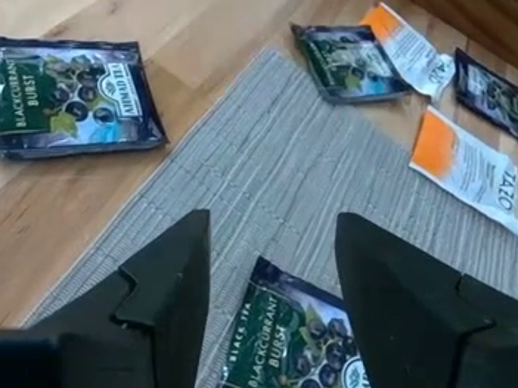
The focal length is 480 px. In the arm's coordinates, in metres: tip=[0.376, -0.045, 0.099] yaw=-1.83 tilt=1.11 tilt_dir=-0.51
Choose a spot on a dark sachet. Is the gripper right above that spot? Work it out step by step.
Dark sachet: at (64, 87)
Going straight down, the gripper lands at: (155, 353)
Error right in the picture ≈ -0.059 m
Error up in the picture ≈ 0.104 m
Picture right, in the arm's axes = (cos(yaw), sin(yaw)) = (cos(-1.83), sin(-1.83)) = (-0.256, -0.967)
Picture up, in the arm's axes = (-sin(yaw), cos(yaw)) = (0.967, -0.256)
Move = error right · picture right + error up · picture up = -0.059 · (-0.256, -0.967) + 0.104 · (0.967, -0.256) = (0.116, 0.030) m
Goal = tip + move = (0.376, -0.045) + (0.116, 0.030) = (0.492, -0.015) m
Length of the move = √(0.116² + 0.030²) = 0.120 m
Lined up (within 0.02 m)? 0.120 ≥ 0.02, so no
